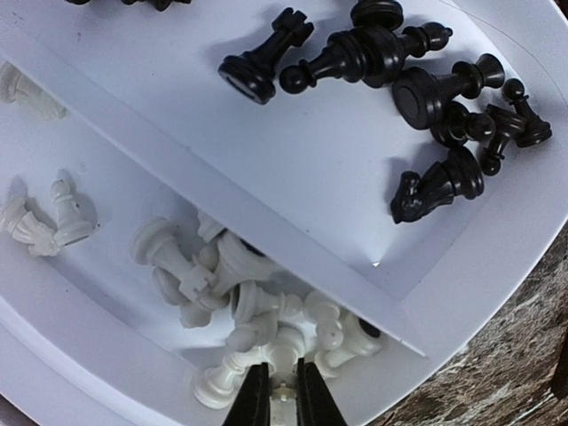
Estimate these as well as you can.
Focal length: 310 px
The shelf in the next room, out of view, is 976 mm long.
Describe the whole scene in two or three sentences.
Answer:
A white container with a raised divider holds chess pieces, with black ones on one side and white ones on the other. Dark gripper fingers reach in from the bottom edge, over the white pieces. A rough-looking brown and grey surface shows at the lower right.
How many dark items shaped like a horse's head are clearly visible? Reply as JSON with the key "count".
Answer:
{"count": 1}
Does the gap between the lens and the tray at (497, 266) exceed 5cm? Yes or no?
Answer:
Yes
Measure the straight-line distance from the tray at (497, 266) to pixel (135, 26).
Answer:
~14.0cm
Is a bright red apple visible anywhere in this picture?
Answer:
No, there isn't one.
How far does the camera sit from pixel (462, 281)?
Answer:
8.7cm from the camera.
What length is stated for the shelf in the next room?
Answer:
The shelf in the next room is 976 mm long.
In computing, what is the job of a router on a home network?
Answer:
A router forwards data between the devices on the home network and the internet.
